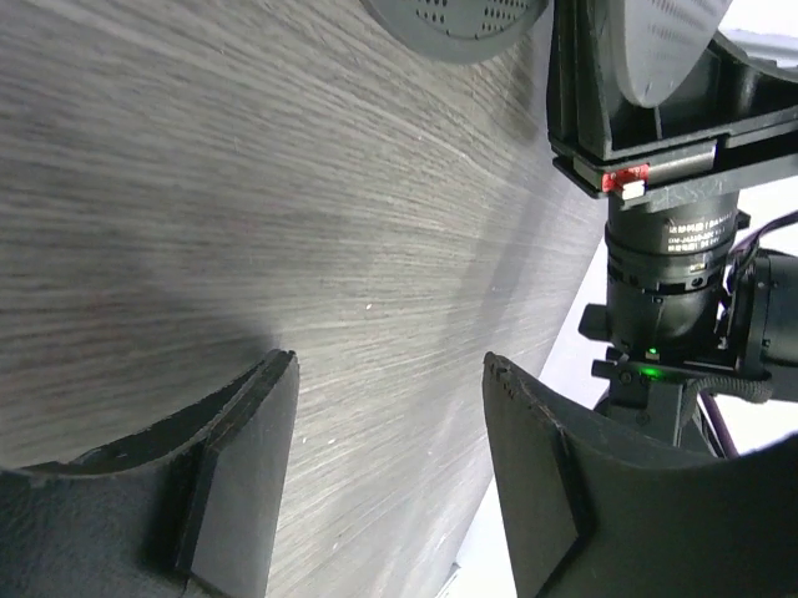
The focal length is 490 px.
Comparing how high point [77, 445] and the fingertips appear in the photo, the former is lower.
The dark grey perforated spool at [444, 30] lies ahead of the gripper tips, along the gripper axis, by 8.3 centimeters.
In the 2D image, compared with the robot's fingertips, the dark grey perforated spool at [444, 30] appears higher.
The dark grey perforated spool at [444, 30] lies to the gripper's right.
